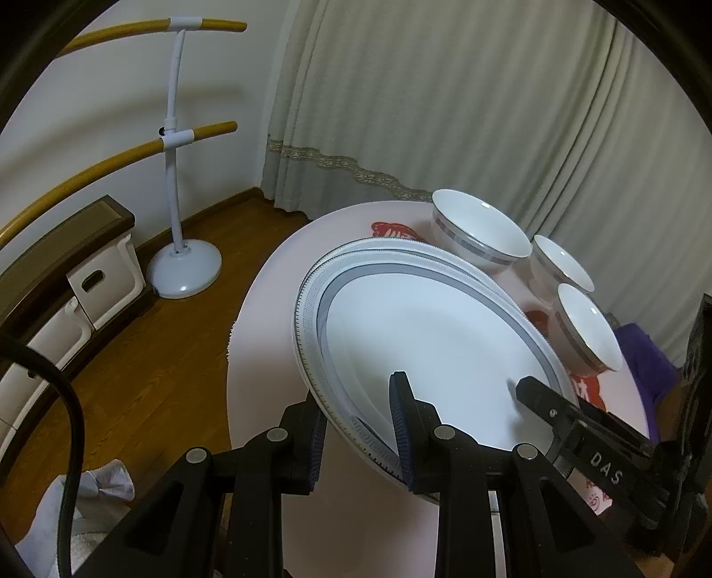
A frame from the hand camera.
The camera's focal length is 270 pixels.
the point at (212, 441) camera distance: 767 millimeters
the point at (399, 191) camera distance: 1298 millimeters
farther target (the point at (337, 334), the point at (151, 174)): The point at (151, 174)
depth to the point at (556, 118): 697 millimeters
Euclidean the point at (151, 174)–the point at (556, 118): 1773 millimeters
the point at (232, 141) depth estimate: 1296 millimeters
